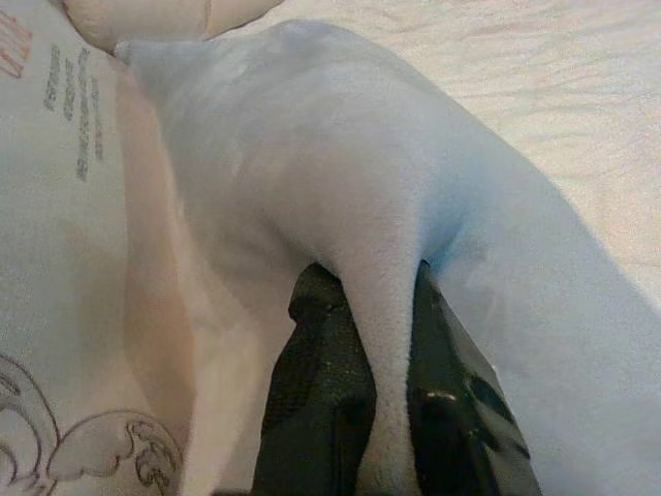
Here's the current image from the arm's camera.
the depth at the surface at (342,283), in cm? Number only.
7.3
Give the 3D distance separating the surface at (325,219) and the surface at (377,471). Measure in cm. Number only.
4.5
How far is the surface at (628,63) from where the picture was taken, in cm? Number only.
45.2
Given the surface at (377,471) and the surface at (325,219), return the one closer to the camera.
surface at (377,471)
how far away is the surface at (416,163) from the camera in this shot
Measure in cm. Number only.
8.7
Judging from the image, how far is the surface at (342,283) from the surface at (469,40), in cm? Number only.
62.1
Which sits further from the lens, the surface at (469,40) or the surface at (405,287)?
surface at (469,40)
